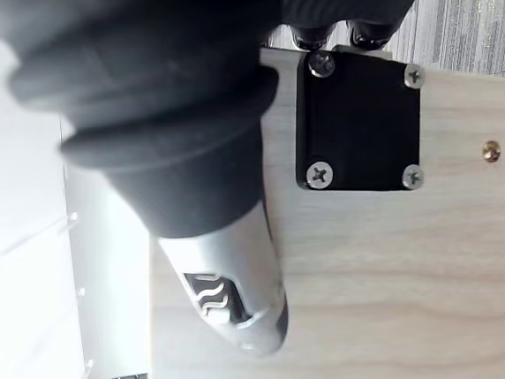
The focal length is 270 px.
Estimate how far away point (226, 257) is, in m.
0.07
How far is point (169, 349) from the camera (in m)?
0.10
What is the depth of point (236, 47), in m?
0.05
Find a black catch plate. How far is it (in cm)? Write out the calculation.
Pixel: (358, 115)
Endpoints: (357, 190), (358, 55)
Size in the image = √((358 − 357)² + (190 − 55)²) = 135 px
Real size ≈ 4.7 cm
Depth = focal length × real size ÷ size in the image = 270 × 4.7 ÷ 135 = 9.4 cm
